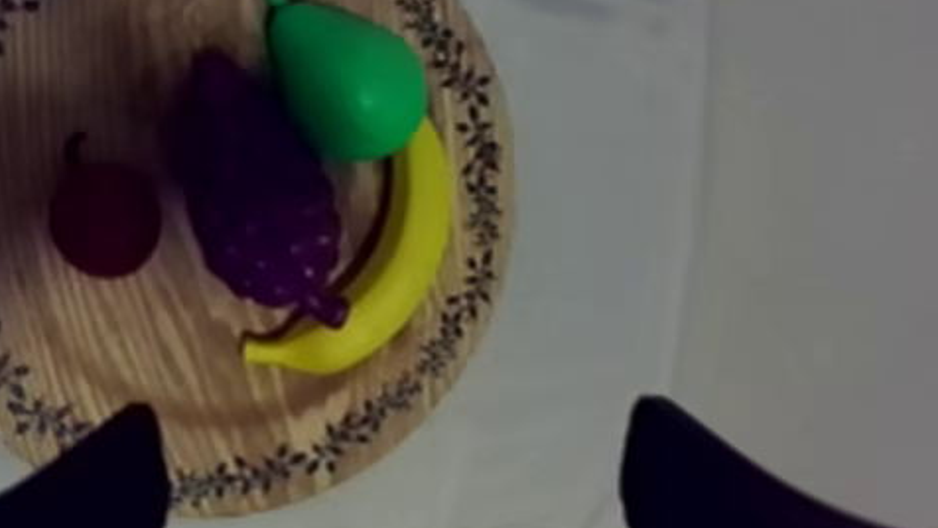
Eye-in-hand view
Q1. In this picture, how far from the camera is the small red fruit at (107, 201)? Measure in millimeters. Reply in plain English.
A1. In this image, the depth of the small red fruit at (107, 201) is roughly 278 mm.

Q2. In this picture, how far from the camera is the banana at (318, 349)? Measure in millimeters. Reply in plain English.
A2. In this image, the depth of the banana at (318, 349) is roughly 349 mm.

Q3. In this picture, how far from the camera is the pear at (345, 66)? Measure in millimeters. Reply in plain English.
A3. In this image, the depth of the pear at (345, 66) is roughly 304 mm.

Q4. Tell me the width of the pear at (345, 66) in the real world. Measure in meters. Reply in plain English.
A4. Measured across, the pear at (345, 66) comes to 0.063 m.

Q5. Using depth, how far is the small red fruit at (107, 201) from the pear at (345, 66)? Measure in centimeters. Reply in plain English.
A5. The direct distance between the small red fruit at (107, 201) and the pear at (345, 66) works out to 11.0 cm.

